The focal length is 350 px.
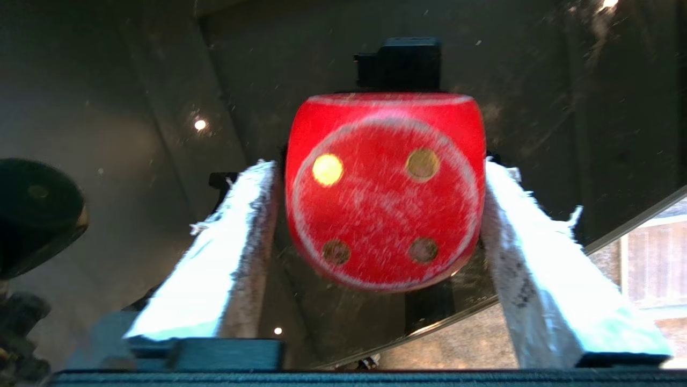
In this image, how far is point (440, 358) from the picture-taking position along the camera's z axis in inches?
27.44

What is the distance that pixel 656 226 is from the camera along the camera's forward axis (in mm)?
550

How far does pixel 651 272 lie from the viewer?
577 mm

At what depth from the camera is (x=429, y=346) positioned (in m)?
0.693

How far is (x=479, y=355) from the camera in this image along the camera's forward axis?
68.1 cm
